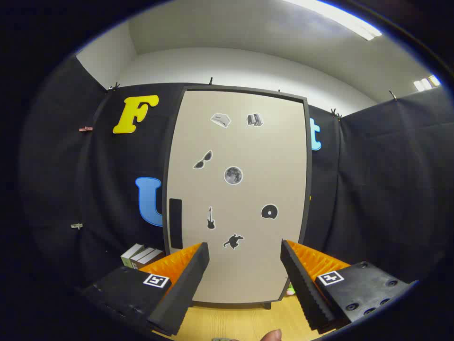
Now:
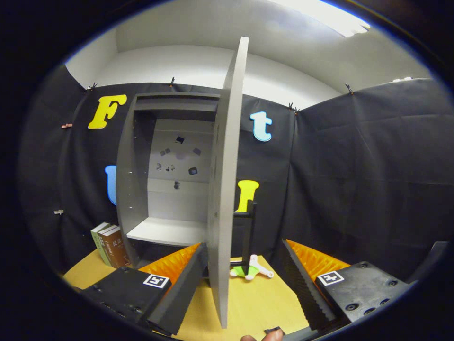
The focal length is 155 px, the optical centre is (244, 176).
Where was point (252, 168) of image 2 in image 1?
hidden
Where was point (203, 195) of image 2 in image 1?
hidden
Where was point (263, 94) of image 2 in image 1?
hidden
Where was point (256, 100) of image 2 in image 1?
hidden
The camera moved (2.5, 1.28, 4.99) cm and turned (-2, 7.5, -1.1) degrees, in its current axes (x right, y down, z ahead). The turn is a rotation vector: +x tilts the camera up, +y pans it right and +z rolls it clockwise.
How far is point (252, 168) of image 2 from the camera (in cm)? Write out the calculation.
In image 1: hidden, so can't triangulate
Depth by eye ≈ 112.2 cm
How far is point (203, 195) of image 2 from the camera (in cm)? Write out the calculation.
In image 1: hidden, so can't triangulate
Depth by eye ≈ 74.7 cm
